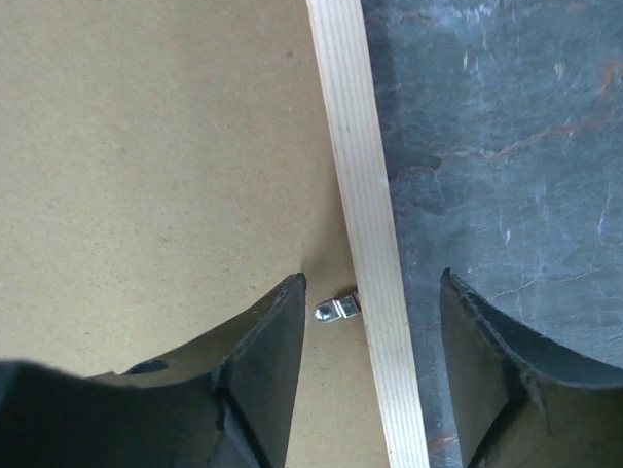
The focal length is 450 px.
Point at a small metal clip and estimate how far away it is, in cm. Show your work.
Position in the image: (341, 308)
Edge pixels: (316, 316), (359, 302)
Apparent size = sqrt((359 - 316)**2 + (316 - 302)**2) = 45 px
Actual size ~ 1.7 cm
Depth = focal length * actual size / apparent size = 450 * 1.7 / 45 = 17.0 cm
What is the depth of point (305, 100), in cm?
14.5
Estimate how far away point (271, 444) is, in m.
0.096
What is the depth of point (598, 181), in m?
0.165
